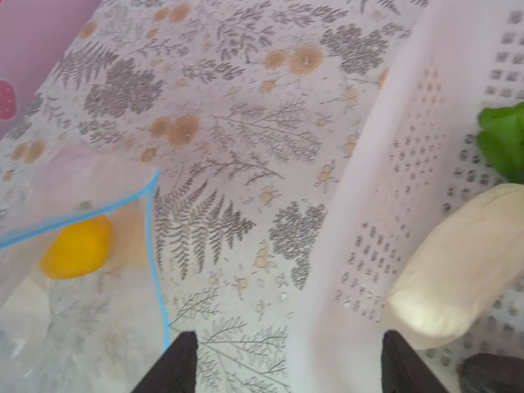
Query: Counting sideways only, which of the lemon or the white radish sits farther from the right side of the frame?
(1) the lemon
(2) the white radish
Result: 1
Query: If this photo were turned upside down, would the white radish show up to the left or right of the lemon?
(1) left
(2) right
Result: 1
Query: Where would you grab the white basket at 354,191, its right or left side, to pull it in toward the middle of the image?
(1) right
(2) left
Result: 2
